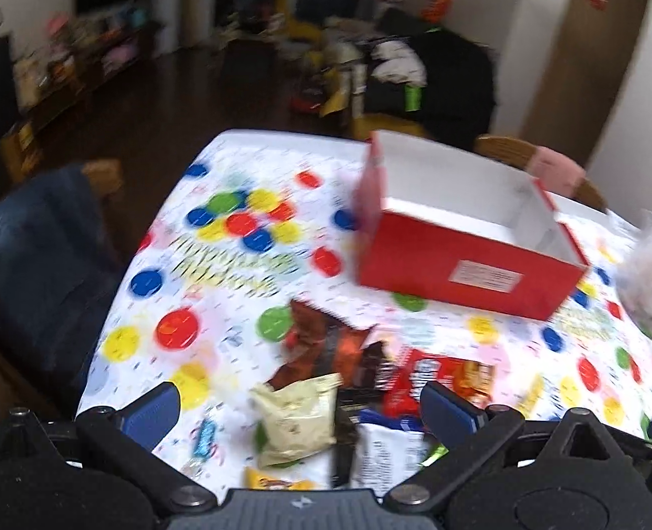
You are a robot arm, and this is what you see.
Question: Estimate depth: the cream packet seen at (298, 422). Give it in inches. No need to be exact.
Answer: Close to 9 inches.

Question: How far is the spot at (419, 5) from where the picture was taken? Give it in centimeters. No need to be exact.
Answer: It's roughly 311 centimeters from the lens.

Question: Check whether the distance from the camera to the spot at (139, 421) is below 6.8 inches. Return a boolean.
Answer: True

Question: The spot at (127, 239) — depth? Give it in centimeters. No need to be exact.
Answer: About 64 centimeters from the camera.

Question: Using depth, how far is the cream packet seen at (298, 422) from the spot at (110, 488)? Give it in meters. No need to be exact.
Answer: Roughly 0.20 meters in a straight line.

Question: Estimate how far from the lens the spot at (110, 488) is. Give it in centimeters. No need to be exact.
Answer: 5 centimeters from the camera.

